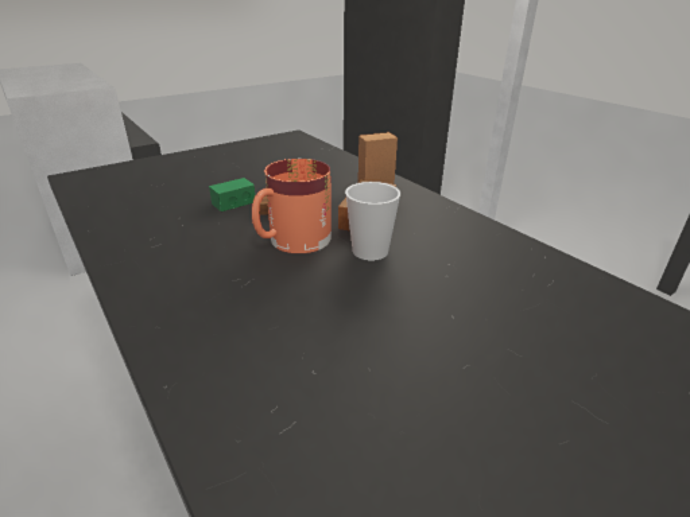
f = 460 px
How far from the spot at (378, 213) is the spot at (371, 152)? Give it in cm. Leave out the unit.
25.2
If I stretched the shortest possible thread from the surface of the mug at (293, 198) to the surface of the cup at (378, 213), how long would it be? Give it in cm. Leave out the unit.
2.8
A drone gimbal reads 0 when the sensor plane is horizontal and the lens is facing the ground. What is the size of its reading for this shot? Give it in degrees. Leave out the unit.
58
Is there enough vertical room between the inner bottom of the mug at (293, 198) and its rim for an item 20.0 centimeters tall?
No.
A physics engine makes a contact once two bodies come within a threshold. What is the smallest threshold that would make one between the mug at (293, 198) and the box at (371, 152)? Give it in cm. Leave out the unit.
15.8
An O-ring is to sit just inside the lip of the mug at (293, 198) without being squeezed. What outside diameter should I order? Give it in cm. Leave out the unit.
9.1
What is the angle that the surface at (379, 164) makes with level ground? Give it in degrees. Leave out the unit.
90
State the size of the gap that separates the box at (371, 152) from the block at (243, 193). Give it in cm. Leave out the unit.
19.9
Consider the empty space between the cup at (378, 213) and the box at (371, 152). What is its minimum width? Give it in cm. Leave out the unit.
17.5
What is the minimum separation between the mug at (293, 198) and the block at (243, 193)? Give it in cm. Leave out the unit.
11.3
